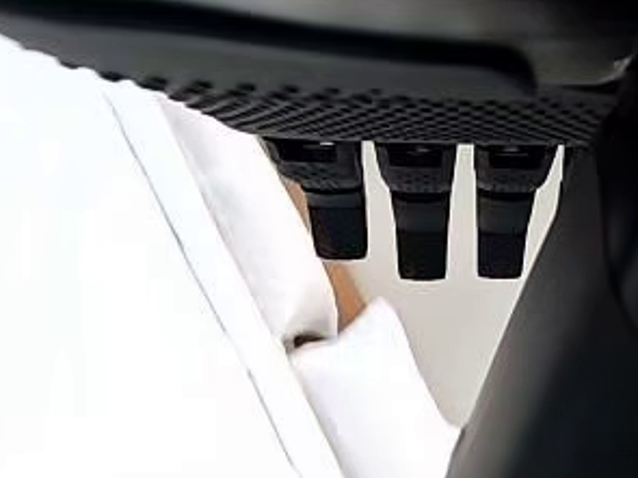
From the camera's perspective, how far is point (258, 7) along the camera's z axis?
60mm

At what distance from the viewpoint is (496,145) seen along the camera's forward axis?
0.105 metres

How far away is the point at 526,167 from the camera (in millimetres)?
119

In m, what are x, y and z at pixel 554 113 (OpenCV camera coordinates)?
(0.029, -0.016, 0.079)

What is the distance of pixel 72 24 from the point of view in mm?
66

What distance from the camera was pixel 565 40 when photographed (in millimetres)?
55

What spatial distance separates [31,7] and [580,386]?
5.7 centimetres

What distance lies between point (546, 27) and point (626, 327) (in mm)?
26

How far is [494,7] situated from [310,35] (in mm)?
17

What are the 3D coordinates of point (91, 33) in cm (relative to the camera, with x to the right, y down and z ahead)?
(-1.9, -1.8, 6.7)

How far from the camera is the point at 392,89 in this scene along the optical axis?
74mm

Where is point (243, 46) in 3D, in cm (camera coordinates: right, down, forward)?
(-0.6, -1.8, 6.6)

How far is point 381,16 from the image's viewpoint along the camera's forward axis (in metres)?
0.057

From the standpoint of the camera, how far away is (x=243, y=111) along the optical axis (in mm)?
86

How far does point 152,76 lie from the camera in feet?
0.248
